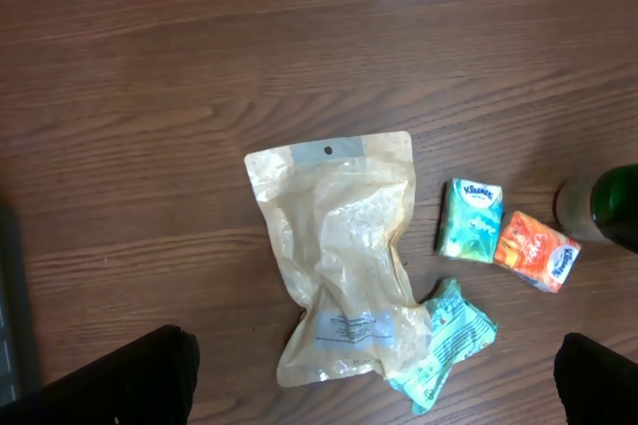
If I flick the orange tissue pack sideways toward whichever left-or-right border of the image is farthest, does it go left or right?
A. left B. right
Answer: A. left
Would turning the camera left reduce the error in centring the orange tissue pack?
A. no B. yes
Answer: A. no
With y measured upward from the image's bottom edge, is the y of the crinkled teal foil packet at <464, 331> less than the y of the orange tissue pack?
A. no B. yes
Answer: B. yes
Does a tool sliding straight from the tan translucent plastic pouch to the crinkled teal foil packet at <464, 331> move toward the image's left edge?
A. no B. yes
Answer: A. no
Suppose something hits the tan translucent plastic pouch on the side opposite the crinkled teal foil packet at <464, 331>. Does the tan translucent plastic pouch move left or right in the image?
A. right B. left
Answer: A. right
